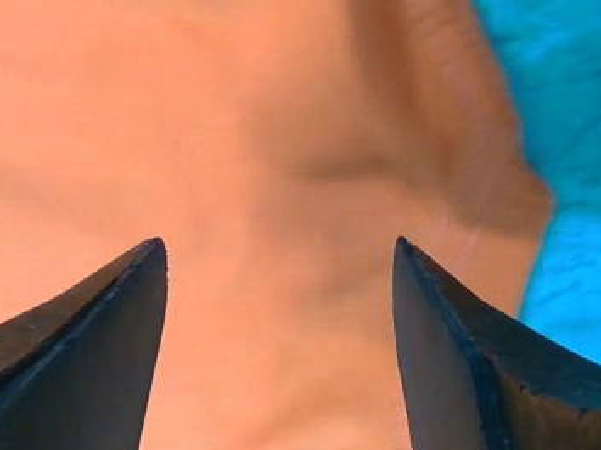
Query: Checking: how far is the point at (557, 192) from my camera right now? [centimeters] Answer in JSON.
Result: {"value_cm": 16.0}
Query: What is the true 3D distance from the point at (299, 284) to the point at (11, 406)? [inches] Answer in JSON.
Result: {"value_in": 4.8}
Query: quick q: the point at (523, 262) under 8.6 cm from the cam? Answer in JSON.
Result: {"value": false}
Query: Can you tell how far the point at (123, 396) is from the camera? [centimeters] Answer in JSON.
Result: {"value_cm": 11.7}
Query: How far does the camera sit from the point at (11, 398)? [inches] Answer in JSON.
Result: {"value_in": 2.9}
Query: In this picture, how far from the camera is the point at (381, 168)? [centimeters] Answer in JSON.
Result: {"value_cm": 16.8}
